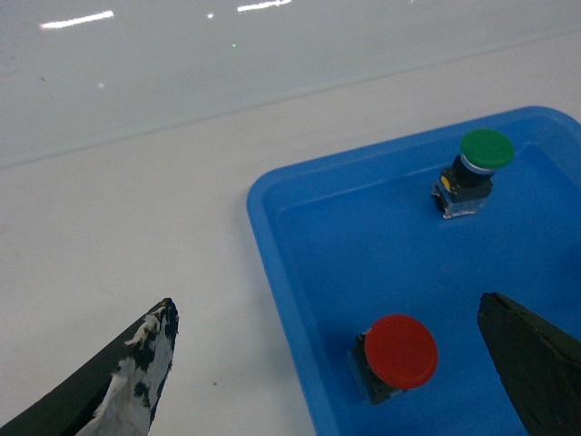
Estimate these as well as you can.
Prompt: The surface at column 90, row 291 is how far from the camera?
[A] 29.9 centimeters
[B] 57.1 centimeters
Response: A

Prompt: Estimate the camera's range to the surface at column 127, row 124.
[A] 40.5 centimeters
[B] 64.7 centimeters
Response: A

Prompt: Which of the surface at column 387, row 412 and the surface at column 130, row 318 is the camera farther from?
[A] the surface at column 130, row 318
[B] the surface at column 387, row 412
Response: A

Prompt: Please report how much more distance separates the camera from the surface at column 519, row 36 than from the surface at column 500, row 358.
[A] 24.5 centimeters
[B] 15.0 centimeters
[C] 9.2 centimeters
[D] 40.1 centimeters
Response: D

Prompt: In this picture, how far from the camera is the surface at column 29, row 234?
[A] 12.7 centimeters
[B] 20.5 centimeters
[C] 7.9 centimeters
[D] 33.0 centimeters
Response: D

